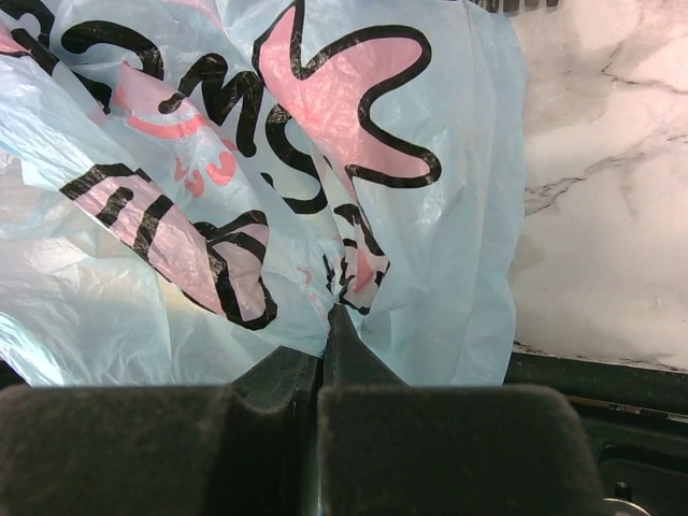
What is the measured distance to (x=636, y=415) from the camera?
183 millimetres

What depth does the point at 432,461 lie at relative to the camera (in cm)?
3.0

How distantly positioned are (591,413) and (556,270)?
0.071m

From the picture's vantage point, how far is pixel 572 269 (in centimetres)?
18.0

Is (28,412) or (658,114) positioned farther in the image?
(658,114)

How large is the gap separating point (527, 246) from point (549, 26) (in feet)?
0.290

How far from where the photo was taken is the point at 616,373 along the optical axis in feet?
0.599

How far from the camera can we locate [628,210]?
0.535 ft

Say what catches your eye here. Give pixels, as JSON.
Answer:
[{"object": "bag", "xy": [355, 215]}]

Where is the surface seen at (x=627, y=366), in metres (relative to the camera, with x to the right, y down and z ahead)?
(0.120, 0.045, 0.179)

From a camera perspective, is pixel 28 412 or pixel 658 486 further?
pixel 658 486

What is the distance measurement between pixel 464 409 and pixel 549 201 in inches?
6.62

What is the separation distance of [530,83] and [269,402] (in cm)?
16.3

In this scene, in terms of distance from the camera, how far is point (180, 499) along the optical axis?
3.0cm

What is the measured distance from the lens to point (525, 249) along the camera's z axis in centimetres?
18.9

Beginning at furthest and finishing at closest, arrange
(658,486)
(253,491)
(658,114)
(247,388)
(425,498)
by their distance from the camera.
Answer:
(658,486), (658,114), (247,388), (253,491), (425,498)

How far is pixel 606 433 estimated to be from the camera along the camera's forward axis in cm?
19.2

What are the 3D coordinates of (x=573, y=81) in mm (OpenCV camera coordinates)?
(88, -69, 161)
